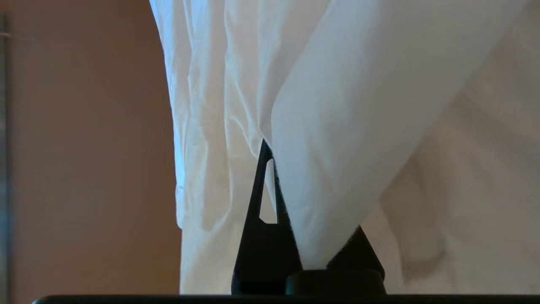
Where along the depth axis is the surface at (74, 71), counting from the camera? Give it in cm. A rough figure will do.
127
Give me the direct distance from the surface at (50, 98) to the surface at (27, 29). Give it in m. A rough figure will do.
0.30
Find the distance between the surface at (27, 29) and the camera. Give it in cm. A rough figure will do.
119
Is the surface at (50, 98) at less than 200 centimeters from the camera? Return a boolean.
True
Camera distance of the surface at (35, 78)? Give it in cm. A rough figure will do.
120
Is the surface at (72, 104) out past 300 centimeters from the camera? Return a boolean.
False
